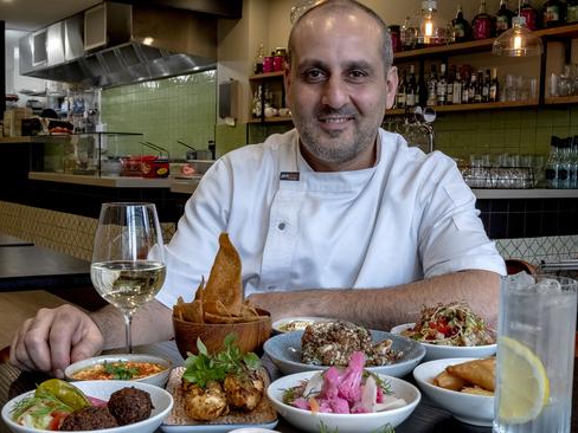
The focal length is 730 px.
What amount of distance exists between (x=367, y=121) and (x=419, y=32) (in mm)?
3205

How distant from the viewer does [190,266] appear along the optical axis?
70.5 inches

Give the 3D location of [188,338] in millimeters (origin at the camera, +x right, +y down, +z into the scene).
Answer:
(-146, 179, 1072)

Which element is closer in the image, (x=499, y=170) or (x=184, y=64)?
(x=499, y=170)

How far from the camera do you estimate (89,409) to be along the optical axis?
0.80 meters

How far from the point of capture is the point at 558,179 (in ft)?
17.0

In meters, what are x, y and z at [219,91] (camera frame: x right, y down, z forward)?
(-0.80, -1.45, 8.48)

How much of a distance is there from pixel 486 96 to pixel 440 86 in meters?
0.42

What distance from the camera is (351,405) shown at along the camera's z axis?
833 mm

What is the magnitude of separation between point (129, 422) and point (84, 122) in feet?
26.1

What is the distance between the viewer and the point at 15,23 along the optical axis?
10.4 m

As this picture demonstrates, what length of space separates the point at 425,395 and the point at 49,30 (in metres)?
10.2

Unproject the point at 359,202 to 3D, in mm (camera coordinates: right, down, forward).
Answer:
(177, -34, 1831)

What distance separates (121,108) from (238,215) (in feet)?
30.9

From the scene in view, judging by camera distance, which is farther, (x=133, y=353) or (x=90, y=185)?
(x=90, y=185)

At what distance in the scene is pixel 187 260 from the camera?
5.92 feet

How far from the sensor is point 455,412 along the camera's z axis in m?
0.89

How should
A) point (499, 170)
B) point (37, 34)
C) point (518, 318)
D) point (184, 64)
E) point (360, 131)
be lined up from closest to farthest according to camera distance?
point (518, 318), point (360, 131), point (499, 170), point (184, 64), point (37, 34)

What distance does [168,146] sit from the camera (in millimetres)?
9690

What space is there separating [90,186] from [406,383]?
205 inches

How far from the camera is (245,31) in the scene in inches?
323

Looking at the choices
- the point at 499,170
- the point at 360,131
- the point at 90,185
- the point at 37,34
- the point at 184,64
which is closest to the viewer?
the point at 360,131

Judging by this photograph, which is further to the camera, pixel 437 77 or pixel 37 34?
pixel 37 34
